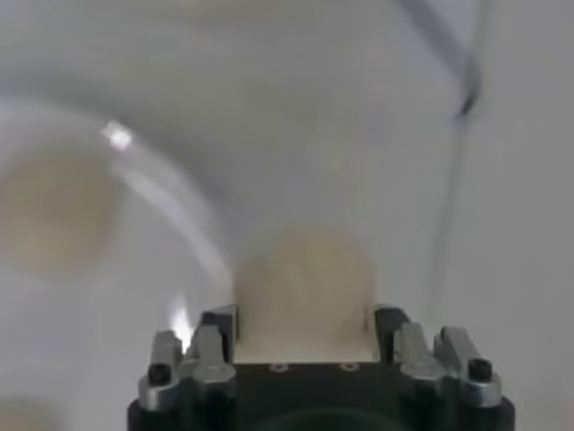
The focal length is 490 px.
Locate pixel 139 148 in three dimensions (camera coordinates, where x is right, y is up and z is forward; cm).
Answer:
(-11.5, 5.2, 37.8)

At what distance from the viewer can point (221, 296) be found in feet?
1.313

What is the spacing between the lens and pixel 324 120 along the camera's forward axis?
0.452 metres

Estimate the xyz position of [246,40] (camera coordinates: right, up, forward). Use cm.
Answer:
(-3.6, 15.2, 42.0)

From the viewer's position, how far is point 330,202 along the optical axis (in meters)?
0.456

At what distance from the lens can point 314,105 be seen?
44.7 centimetres

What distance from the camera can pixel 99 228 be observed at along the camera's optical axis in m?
0.362

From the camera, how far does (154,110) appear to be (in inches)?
15.26

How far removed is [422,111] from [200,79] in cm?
23.2

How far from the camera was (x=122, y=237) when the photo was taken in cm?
36.8

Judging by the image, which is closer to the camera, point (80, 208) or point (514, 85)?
point (80, 208)

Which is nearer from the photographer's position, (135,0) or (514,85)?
(135,0)

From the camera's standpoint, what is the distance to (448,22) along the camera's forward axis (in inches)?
20.17

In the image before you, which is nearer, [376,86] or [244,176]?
[244,176]

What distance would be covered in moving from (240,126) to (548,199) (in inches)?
15.21

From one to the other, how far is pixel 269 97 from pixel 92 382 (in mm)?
273

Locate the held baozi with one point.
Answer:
(305, 282)

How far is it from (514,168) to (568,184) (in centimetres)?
9.5
